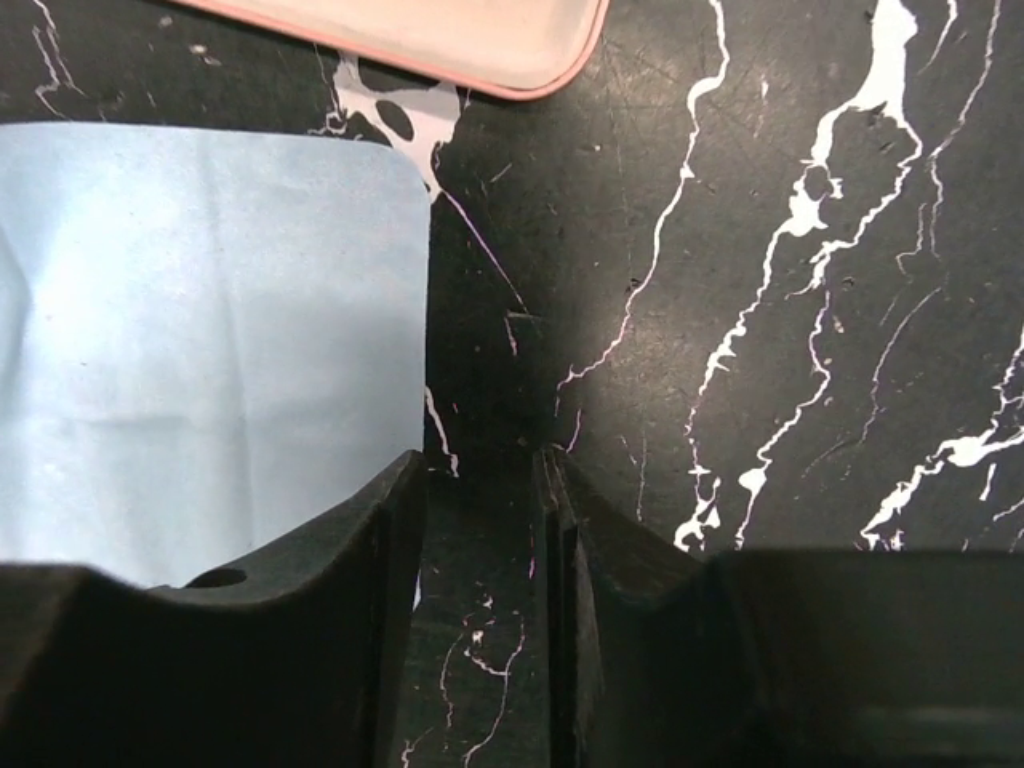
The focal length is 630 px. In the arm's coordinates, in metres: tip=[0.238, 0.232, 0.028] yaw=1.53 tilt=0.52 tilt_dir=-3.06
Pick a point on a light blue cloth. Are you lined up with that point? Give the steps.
Light blue cloth: pixel (215, 292)
Going straight down, the gripper lands at: (484, 432)
Error right in the image ~ -0.065 m
Error up in the image ~ 0.036 m
Image right, in the arm's axes = (cos(yaw), sin(yaw)) = (cos(1.53), sin(1.53)) = (0.041, 0.999)
Image up, in the arm's axes = (-sin(yaw), cos(yaw)) = (-0.999, 0.041)
Move = error right * image right + error up * image up = -0.065 * (0.041, 0.999) + 0.036 * (-0.999, 0.041) = (-0.039, -0.063) m
Goal = tip + move = (0.238, 0.232) + (-0.039, -0.063) = (0.199, 0.169) m
Distance to move = sqrt((-0.039)**2 + (-0.063)**2) = 0.074 m
Lined up (within 0.02 m)? 0.074 >= 0.02, so no
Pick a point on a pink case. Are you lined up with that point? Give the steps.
Pink case: pixel (509, 48)
Going straight down, the gripper lands at: (484, 432)
Error right in the image ~ 0.005 m
Error up in the image ~ 0.088 m
Image right, in the arm's axes = (cos(yaw), sin(yaw)) = (cos(1.53), sin(1.53)) = (0.041, 0.999)
Image up, in the arm's axes = (-sin(yaw), cos(yaw)) = (-0.999, 0.041)
Move = error right * image right + error up * image up = 0.005 * (0.041, 0.999) + 0.088 * (-0.999, 0.041) = (-0.088, 0.009) m
Goal = tip + move = (0.238, 0.232) + (-0.088, 0.009) = (0.150, 0.241) m
Distance to move = sqrt((-0.088)**2 + 0.009**2) = 0.088 m
Lined up (within 0.02 m)? 0.088 >= 0.02, so no
